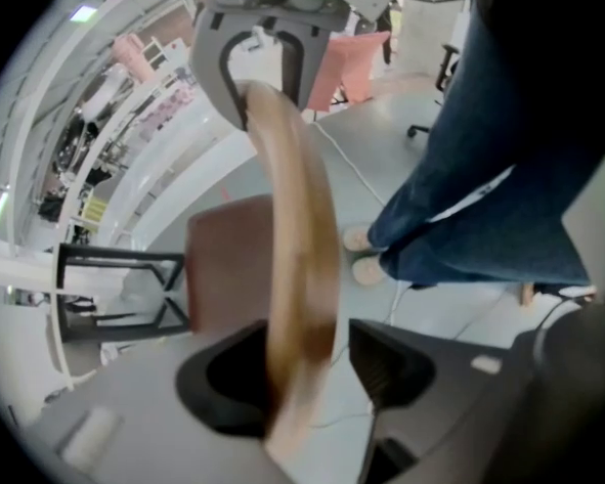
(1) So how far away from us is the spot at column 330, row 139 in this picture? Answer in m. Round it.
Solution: 0.89 metres
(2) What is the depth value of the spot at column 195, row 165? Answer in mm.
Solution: 1283 millimetres
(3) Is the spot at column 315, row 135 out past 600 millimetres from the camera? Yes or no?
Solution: yes
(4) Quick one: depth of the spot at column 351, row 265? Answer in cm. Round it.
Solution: 71 centimetres
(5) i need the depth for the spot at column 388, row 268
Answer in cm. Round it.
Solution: 53 centimetres
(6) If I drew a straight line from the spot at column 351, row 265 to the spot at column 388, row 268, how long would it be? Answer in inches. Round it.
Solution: 8 inches
